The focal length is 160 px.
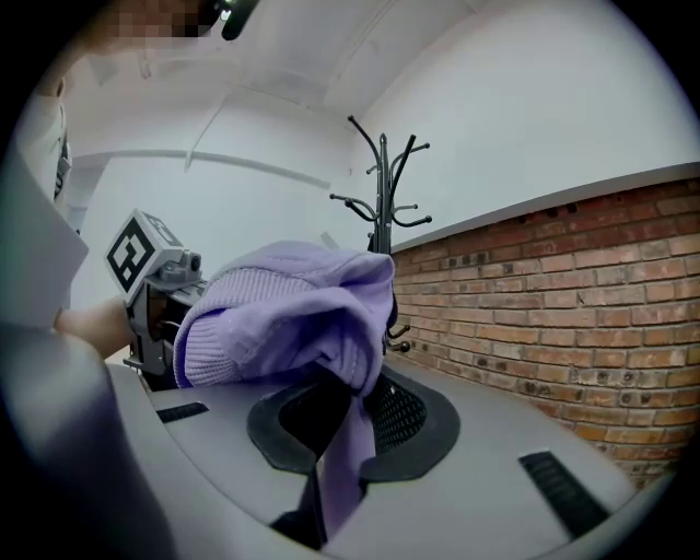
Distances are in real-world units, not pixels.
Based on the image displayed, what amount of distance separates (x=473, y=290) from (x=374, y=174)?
942 mm

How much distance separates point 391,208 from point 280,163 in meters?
1.200

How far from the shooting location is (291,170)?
1.121 metres

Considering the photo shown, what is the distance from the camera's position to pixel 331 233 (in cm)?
119.1

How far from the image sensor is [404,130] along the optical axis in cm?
76.4

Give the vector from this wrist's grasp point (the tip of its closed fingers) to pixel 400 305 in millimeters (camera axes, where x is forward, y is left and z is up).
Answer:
(810, -265, -92)

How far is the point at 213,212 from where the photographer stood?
2.900 ft

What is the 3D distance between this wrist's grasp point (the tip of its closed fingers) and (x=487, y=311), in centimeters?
63.5

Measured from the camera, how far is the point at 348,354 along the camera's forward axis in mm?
86

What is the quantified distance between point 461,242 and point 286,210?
115.5 centimetres

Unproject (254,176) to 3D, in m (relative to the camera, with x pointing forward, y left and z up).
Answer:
(1.010, 0.768, 0.787)

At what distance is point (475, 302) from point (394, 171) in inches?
22.64

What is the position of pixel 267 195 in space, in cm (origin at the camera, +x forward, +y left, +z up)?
(106.4, 66.0, 63.7)

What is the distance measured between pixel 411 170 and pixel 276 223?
95.3 centimetres

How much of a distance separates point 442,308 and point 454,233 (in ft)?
1.088

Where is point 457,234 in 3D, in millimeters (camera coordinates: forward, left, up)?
(641, -447, 201)

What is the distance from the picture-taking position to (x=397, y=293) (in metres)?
0.951

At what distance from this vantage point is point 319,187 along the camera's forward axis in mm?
1251

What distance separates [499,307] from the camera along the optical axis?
1.536ft

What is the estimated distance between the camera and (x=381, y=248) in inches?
17.11

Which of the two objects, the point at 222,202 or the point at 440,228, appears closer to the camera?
the point at 440,228

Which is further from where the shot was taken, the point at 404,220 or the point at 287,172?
the point at 287,172

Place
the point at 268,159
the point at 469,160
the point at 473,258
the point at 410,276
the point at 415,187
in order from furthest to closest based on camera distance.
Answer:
the point at 268,159 > the point at 410,276 > the point at 415,187 > the point at 473,258 > the point at 469,160

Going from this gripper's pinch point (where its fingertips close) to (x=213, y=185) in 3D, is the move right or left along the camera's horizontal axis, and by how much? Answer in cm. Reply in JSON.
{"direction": "left", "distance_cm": 101.9}

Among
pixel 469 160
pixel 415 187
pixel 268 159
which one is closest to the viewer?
pixel 469 160

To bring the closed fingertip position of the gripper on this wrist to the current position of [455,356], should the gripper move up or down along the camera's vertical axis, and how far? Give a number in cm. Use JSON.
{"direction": "down", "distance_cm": 26.1}
